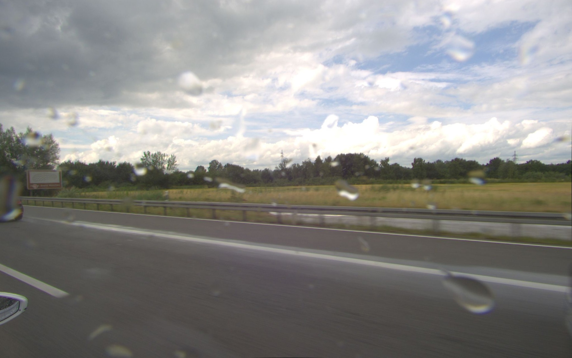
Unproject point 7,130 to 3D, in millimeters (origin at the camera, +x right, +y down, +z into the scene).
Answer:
(-39440, -7282, 41404)

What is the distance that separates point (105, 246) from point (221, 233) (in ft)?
10.3

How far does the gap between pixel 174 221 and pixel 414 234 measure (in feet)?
30.7

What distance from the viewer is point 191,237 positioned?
333 inches

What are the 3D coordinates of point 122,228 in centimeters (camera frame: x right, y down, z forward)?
(-589, 152, 1053)

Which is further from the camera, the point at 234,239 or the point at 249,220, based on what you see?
the point at 249,220

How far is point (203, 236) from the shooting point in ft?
28.8

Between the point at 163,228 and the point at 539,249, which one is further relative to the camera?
the point at 163,228

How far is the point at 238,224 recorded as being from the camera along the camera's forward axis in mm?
11351

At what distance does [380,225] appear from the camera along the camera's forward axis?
36.2ft

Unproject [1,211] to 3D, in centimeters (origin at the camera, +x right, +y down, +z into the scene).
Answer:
(-1226, 111, 1261)

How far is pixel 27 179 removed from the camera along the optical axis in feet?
124

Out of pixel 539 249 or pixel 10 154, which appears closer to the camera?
pixel 539 249

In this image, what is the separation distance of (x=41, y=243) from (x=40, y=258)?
2224 millimetres

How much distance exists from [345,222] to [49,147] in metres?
48.7

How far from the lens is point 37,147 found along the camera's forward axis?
42.2 m

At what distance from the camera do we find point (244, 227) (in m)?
10.7

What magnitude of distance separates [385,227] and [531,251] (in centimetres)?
446

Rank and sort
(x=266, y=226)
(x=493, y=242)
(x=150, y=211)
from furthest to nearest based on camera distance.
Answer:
(x=150, y=211) > (x=266, y=226) > (x=493, y=242)

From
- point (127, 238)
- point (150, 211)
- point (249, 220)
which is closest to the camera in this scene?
point (127, 238)

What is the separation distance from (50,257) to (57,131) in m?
48.6

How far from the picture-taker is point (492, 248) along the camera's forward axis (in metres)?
6.94

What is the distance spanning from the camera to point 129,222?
12333mm
